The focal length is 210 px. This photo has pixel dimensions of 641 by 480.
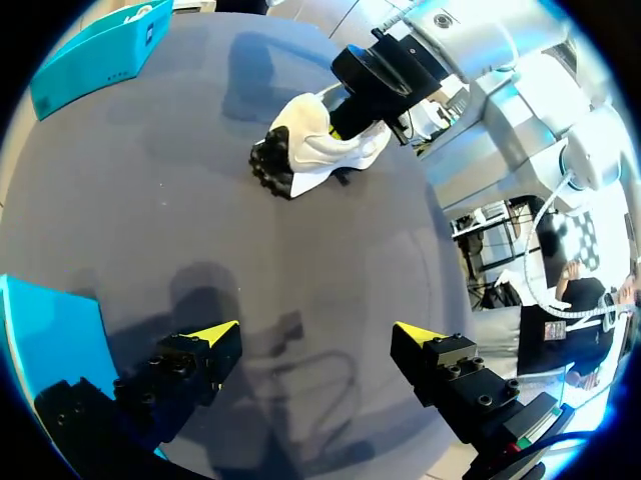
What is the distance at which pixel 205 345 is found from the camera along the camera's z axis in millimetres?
67

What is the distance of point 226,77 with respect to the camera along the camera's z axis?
278 mm

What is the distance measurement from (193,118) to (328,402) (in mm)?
424

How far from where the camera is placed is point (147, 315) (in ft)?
0.49

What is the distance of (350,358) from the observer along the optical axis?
236 millimetres

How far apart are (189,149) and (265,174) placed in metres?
0.11

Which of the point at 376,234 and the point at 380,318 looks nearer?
the point at 380,318

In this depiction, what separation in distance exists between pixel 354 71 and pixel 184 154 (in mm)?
217

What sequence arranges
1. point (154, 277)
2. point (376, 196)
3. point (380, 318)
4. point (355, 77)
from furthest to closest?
point (376, 196) > point (380, 318) > point (154, 277) > point (355, 77)

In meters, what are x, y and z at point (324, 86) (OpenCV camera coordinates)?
(0.012, -0.373, 0.397)

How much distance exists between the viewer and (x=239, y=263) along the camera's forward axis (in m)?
0.21

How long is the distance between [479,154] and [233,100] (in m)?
0.74

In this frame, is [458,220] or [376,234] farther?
[458,220]

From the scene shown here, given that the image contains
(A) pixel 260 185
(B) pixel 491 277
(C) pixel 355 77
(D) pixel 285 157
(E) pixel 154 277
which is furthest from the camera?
(B) pixel 491 277

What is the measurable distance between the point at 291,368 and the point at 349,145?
0.864ft

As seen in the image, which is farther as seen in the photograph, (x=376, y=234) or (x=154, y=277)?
(x=376, y=234)

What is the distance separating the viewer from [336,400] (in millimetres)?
210

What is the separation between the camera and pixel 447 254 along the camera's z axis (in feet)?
1.33

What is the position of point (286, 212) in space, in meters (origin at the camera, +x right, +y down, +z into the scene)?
(-0.039, -0.039, 0.256)

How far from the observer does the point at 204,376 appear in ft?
0.20

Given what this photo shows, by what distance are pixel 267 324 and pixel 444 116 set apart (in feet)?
8.99

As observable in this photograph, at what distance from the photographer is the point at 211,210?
0.21 m

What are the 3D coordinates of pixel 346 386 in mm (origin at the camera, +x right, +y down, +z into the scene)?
(34, 179, 222)
